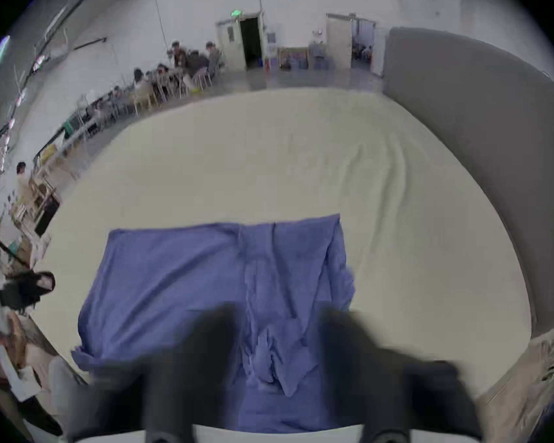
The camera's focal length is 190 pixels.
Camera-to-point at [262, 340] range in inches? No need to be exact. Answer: roughly 9 inches
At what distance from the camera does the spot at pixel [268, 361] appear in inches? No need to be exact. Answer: roughly 8 inches
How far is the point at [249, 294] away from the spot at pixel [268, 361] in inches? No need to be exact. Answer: roughly 4 inches
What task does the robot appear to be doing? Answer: It seems to be folding or spreading out a piece of cloth on a table.
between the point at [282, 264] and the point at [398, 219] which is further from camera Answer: the point at [398, 219]
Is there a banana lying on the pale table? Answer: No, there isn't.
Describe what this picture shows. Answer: A crumpled blue-purple cloth lies on a large pale table in front of two blurry dark grippers, with a grey panel on the right and people sitting at tables in the background.
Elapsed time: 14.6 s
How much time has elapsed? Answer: 14.6 seconds have elapsed.
